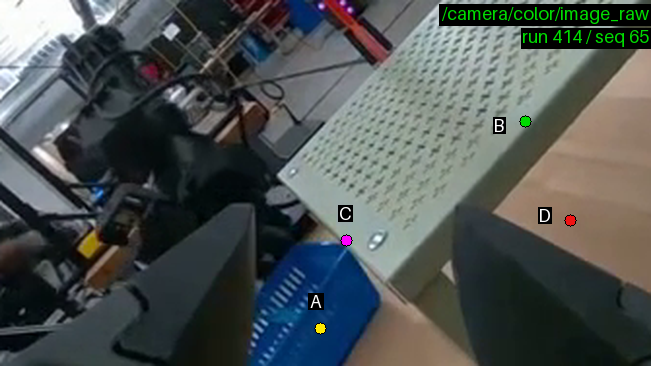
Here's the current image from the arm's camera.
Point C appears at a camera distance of twenty-seven centimetres.
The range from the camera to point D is forty-three centimetres.
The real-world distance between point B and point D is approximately twenty-three centimetres.
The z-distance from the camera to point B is twenty-three centimetres.
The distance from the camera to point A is forty-nine centimetres.
